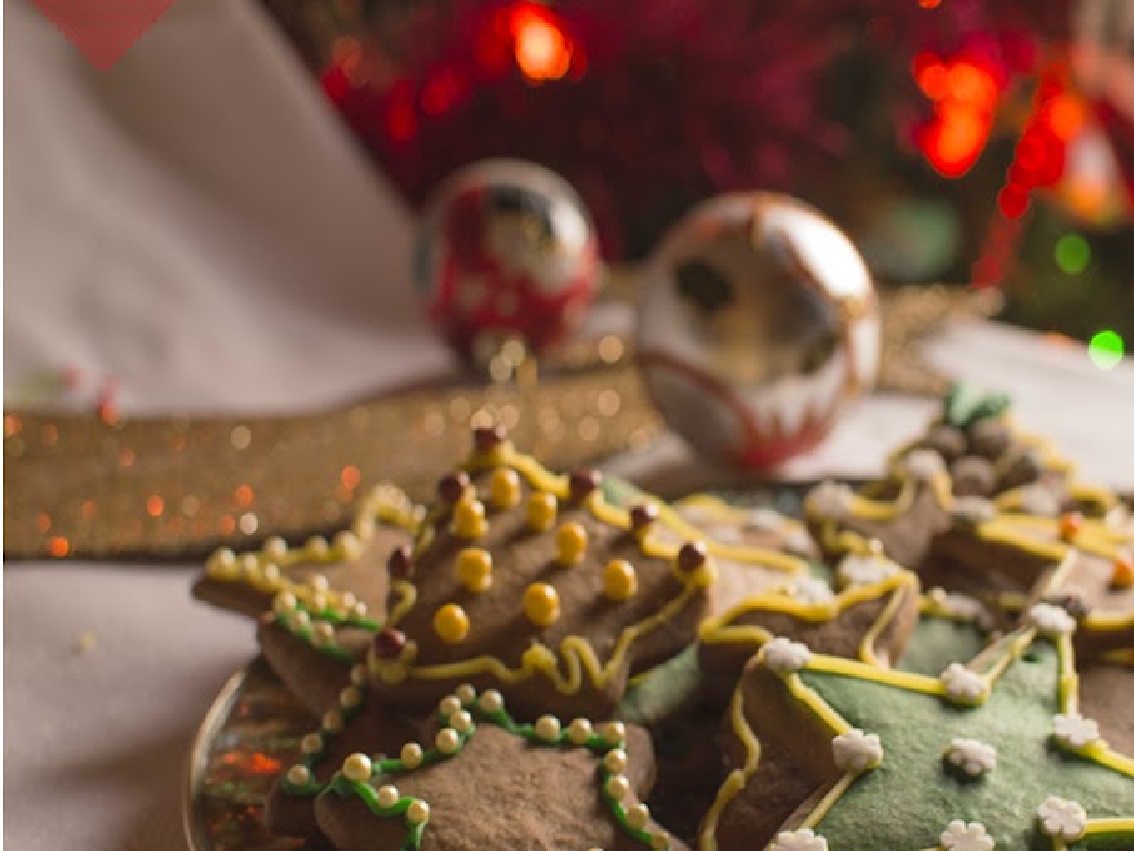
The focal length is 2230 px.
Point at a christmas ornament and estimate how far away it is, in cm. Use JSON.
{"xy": [755, 328], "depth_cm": 53.4}
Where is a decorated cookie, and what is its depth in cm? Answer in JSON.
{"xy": [966, 801], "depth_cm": 37.1}
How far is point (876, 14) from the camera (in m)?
0.727
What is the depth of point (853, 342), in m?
0.544
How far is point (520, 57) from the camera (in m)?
0.697
